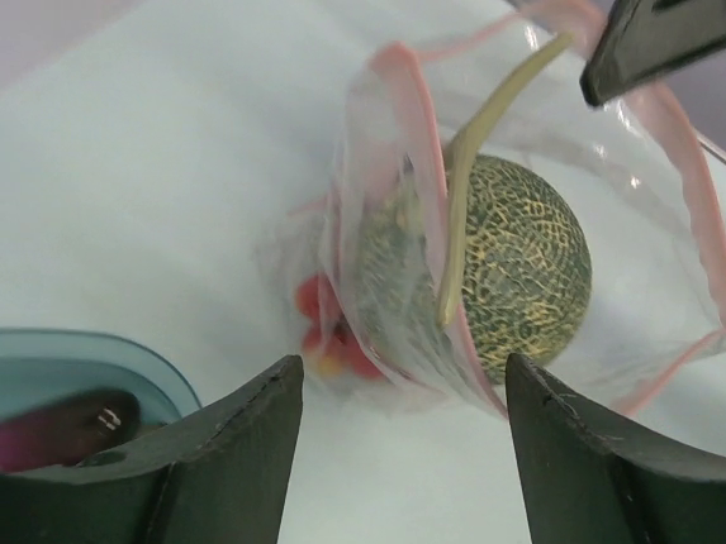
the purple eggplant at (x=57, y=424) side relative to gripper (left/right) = left
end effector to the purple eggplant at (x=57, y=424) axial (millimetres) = 43
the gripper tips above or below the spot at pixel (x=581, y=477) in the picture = above
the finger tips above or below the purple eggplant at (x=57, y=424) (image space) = above
